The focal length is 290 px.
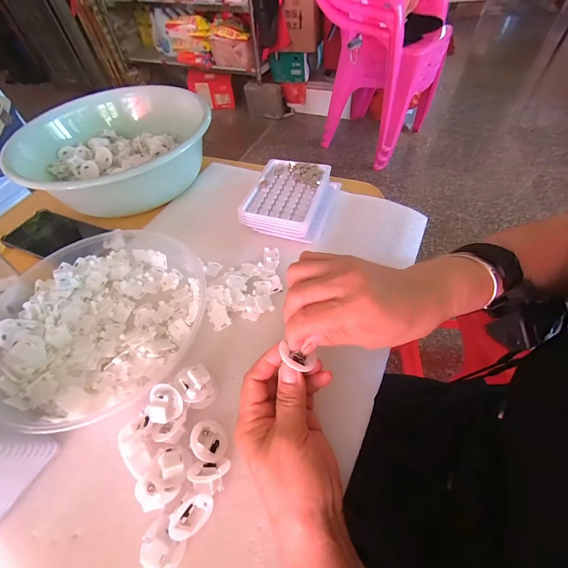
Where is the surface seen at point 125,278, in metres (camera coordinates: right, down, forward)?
(-0.198, -0.007, 0.360)

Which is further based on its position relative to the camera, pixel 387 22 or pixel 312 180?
pixel 387 22

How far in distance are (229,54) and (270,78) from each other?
310 mm

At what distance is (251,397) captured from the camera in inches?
8.85

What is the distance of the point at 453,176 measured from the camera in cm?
160.3

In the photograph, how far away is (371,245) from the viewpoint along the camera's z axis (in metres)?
0.39

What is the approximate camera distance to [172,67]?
206.5 cm

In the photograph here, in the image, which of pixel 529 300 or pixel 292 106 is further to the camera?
pixel 292 106

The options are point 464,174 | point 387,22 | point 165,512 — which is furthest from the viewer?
point 464,174

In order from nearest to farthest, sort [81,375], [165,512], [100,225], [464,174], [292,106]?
[165,512]
[81,375]
[100,225]
[464,174]
[292,106]

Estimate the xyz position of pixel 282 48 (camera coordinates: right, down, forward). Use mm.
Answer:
(-13, -1549, 1903)

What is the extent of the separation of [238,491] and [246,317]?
0.515 feet

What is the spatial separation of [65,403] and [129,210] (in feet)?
0.96

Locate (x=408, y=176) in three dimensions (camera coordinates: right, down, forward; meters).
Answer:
(0.703, -0.607, 1.638)

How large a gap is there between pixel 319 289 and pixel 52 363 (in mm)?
284

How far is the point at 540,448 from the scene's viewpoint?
0.29 meters

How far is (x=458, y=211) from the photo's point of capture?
1.46 meters

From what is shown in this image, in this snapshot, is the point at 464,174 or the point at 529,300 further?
the point at 464,174

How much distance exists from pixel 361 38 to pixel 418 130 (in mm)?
773

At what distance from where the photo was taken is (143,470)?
0.752 ft

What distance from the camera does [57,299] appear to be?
1.104ft

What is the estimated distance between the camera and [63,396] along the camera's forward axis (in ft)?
0.87

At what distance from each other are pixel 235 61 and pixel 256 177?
2.03 metres
